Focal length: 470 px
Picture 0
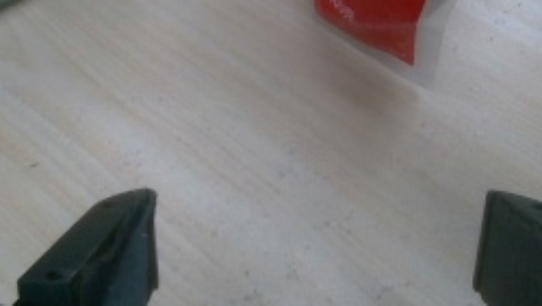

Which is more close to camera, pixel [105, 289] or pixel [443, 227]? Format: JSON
{"estimate": "pixel [105, 289]"}

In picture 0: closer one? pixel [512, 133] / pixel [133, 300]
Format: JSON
{"estimate": "pixel [133, 300]"}

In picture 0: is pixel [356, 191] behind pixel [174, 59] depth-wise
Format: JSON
{"estimate": false}

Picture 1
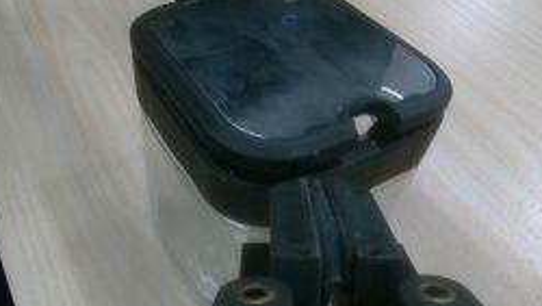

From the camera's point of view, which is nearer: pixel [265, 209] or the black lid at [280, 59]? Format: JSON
{"estimate": "pixel [265, 209]"}

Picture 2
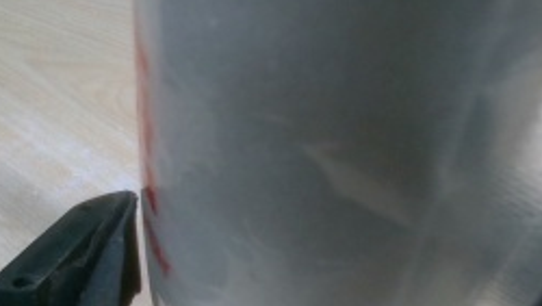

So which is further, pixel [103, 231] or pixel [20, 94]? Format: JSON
{"estimate": "pixel [20, 94]"}

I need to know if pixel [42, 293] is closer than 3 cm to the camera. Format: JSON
{"estimate": false}

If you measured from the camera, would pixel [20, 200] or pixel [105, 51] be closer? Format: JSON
{"estimate": "pixel [20, 200]"}

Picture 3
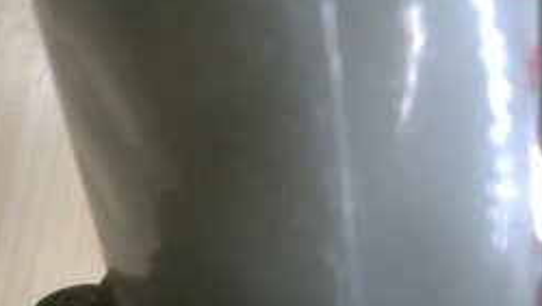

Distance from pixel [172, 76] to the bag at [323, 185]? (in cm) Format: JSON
{"estimate_cm": 2.0}

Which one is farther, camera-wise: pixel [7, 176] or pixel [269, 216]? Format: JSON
{"estimate": "pixel [7, 176]"}

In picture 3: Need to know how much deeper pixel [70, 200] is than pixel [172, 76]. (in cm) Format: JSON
{"estimate_cm": 23.9}

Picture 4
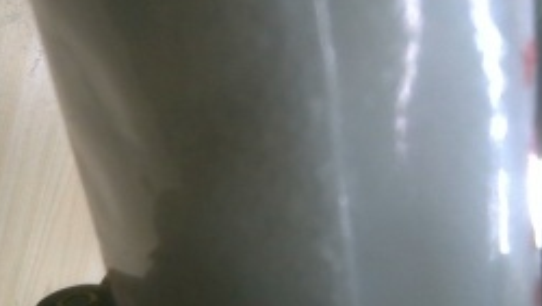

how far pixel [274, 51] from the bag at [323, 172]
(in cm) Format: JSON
{"estimate_cm": 1.4}

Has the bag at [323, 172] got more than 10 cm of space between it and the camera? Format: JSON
{"estimate": false}

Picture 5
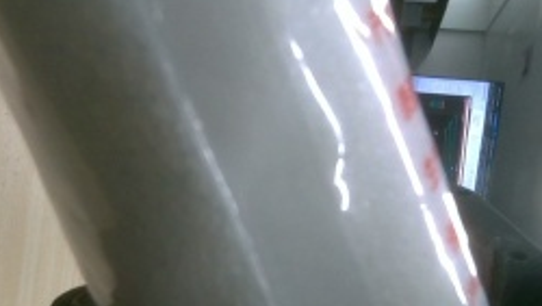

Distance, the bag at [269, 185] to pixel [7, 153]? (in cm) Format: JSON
{"estimate_cm": 21.3}

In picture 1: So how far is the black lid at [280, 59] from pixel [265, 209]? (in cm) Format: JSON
{"estimate_cm": 4.9}

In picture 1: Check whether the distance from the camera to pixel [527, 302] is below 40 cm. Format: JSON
{"estimate": true}

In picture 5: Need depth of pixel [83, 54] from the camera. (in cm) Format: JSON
{"estimate_cm": 5.0}

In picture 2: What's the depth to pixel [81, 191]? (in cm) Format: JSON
{"estimate_cm": 21.3}

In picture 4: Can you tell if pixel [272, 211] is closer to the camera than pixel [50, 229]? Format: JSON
{"estimate": true}

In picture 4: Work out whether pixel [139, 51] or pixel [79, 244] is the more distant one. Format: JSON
{"estimate": "pixel [79, 244]"}

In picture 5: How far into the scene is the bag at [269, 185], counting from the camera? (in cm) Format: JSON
{"estimate_cm": 5.3}

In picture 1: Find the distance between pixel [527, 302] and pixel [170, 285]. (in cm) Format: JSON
{"estimate_cm": 14.5}

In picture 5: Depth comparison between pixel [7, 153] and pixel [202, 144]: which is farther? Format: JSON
{"estimate": "pixel [7, 153]"}

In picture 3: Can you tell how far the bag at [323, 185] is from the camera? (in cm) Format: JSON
{"estimate_cm": 5.1}

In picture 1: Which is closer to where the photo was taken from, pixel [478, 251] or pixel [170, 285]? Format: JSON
{"estimate": "pixel [170, 285]"}

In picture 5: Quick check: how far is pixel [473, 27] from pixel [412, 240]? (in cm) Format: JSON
{"estimate_cm": 394.8}

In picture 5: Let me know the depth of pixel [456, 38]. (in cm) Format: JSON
{"estimate_cm": 352.1}

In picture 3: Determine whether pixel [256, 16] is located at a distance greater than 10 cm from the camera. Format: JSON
{"estimate": false}

